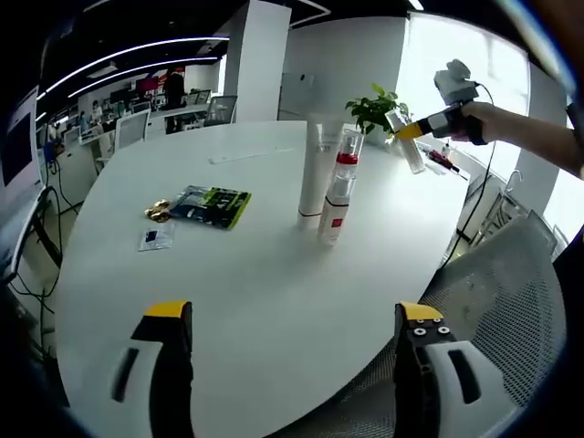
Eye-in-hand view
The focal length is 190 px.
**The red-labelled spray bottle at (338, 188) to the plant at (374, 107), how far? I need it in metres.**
Best guess: 0.901 metres.

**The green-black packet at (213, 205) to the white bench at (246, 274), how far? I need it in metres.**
Best guess: 0.168 metres.

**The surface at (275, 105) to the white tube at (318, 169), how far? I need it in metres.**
Best guess: 3.053 metres.

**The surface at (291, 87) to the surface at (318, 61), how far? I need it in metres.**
Best guess: 0.776 metres.

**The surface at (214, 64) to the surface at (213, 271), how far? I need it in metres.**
Best guess: 6.233 metres.

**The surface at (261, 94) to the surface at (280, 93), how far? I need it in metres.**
Best guess: 1.008 metres.

